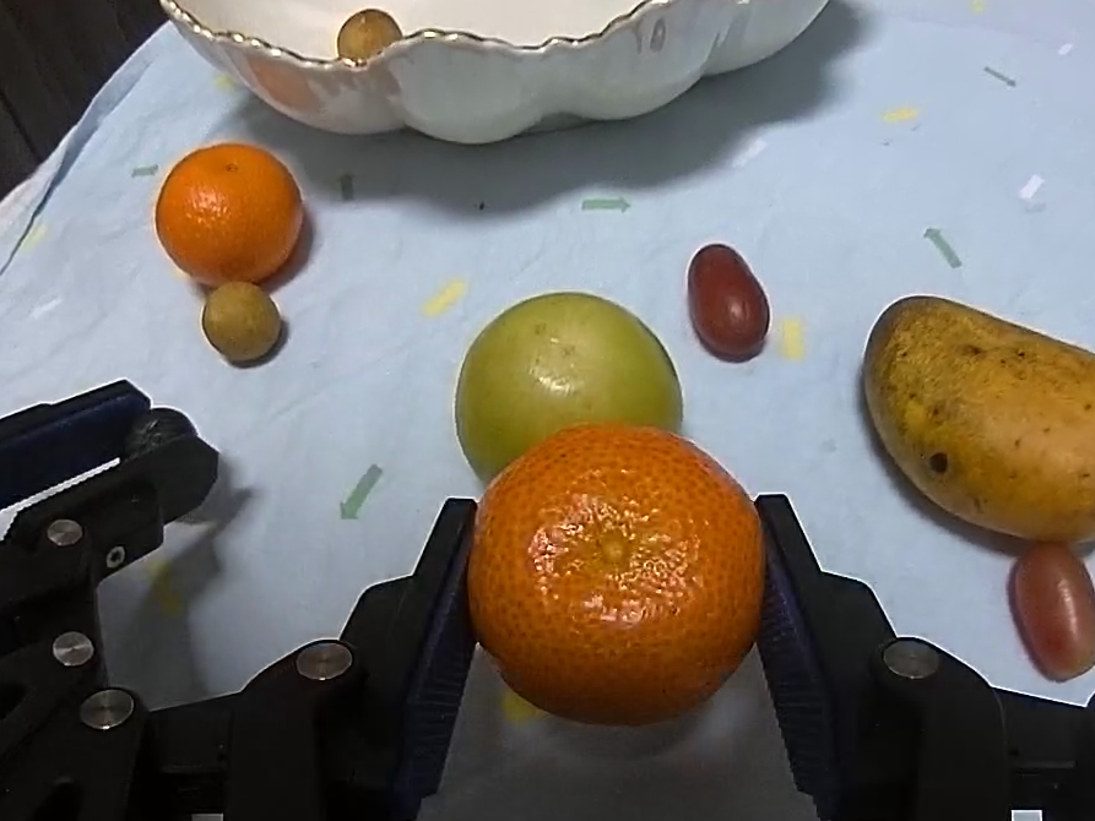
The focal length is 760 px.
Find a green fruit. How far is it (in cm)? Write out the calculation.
Position in the image: (565, 379)
Opposite edges: (454, 404), (665, 349)
Size in pixels = √((665 − 454)² + (404 − 349)²) = 218 px
Physical size ≈ 4.4 cm
Depth = focal length × physical size / size in pixels = 760 × 4.4 / 218 = 15.3 cm
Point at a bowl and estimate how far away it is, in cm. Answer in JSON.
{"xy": [478, 86], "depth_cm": 18.9}
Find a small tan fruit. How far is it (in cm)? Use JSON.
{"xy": [366, 33], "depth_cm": 26.0}
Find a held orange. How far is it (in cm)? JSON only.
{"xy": [618, 571], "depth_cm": 9.2}
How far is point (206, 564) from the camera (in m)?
0.157
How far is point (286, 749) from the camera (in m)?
0.061
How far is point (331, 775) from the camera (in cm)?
6.3
